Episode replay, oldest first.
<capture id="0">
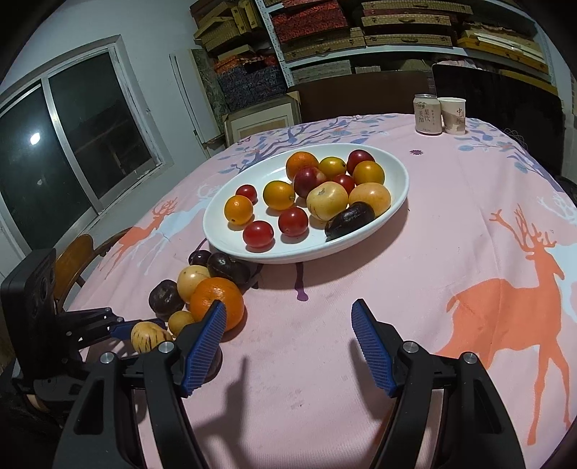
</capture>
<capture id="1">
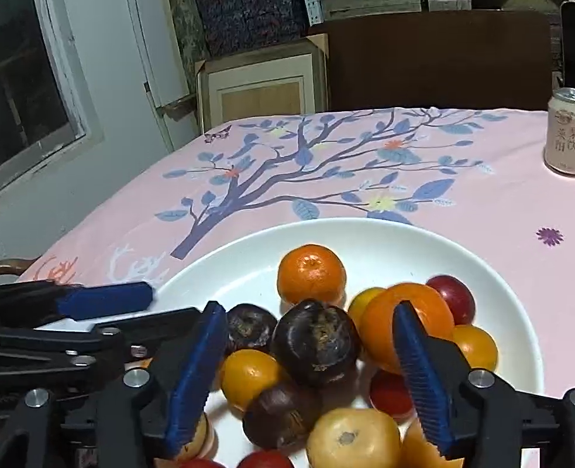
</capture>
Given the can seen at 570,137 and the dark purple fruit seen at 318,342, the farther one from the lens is the can.
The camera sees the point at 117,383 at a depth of 7.5 centimeters.
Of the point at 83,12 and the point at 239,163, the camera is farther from the point at 83,12.
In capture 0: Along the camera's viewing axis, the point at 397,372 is 6.4 centimeters out.
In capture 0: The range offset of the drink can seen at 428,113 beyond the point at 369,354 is 25.9 centimeters.
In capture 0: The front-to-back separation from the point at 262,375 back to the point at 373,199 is 6.1 centimeters.
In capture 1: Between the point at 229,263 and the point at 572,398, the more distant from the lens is the point at 229,263.
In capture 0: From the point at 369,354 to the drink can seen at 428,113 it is 49.5 centimeters.
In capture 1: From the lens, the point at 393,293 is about 16.1 centimeters away.
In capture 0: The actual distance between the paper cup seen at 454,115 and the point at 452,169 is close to 21.7 centimeters.
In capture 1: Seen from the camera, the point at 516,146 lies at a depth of 38.4 centimeters.
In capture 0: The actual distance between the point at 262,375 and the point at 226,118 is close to 180.9 centimeters.
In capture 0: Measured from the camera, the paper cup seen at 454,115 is 32.1 centimeters away.
